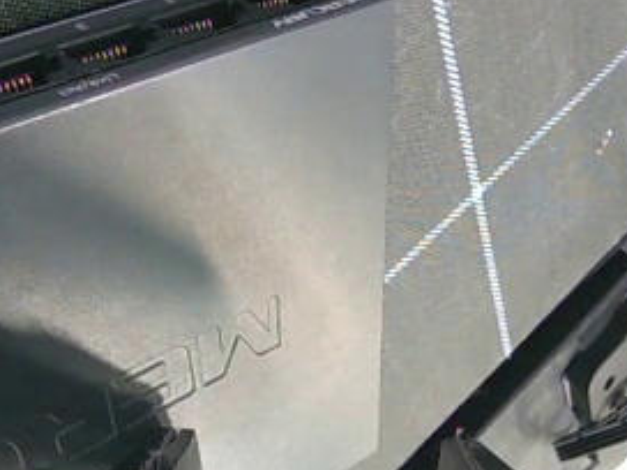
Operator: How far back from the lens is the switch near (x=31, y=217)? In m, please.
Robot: 0.114 m
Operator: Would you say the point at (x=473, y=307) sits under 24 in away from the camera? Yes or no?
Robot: yes
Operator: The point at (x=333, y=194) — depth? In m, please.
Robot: 0.149 m
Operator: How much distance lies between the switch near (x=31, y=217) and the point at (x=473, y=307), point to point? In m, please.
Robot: 0.155 m
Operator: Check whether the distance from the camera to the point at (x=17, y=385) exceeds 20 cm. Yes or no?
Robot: no
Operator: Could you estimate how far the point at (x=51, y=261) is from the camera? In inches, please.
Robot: 4.7 in
